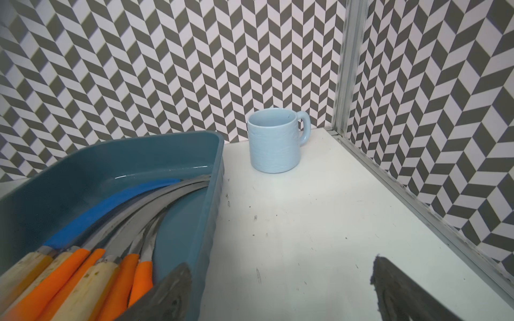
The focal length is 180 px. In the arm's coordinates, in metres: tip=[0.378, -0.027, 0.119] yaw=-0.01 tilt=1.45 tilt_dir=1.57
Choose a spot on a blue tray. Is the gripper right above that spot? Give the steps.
Blue tray: at (109, 166)
Spot straight below the gripper: below the picture
Gap right in the picture ≈ -0.286 m
Gap up in the picture ≈ 0.213 m
Picture right, in the arm's axes = (cos(yaw), sin(yaw)) = (cos(-0.01), sin(-0.01)) = (1.000, -0.010)
Picture up, in the arm's axes = (-sin(yaw), cos(yaw)) = (0.010, 1.000)
Move = gap right × picture right + gap up × picture up = -0.286 × (1.000, -0.010) + 0.213 × (0.010, 1.000) = (-0.284, 0.216) m
Goal = tip + move = (0.378, -0.027) + (-0.284, 0.216) = (0.094, 0.189) m
Length of the move = √((-0.284)² + 0.216²) = 0.357 m
Lined up (within 0.02 m)? 0.357 ≥ 0.02, so no
